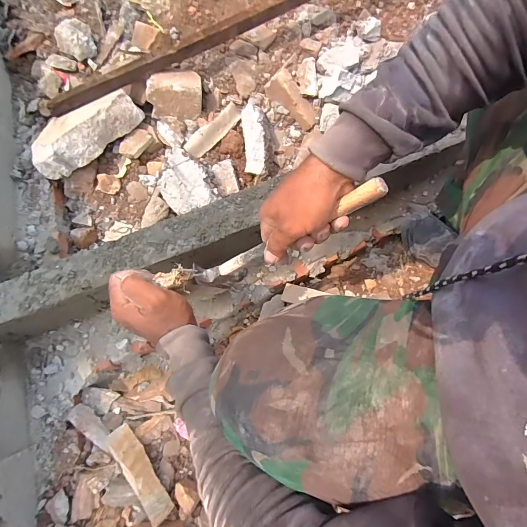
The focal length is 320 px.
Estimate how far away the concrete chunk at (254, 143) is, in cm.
82.6
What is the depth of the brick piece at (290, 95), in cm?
86.2
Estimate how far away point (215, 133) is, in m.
0.851
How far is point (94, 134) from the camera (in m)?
0.754
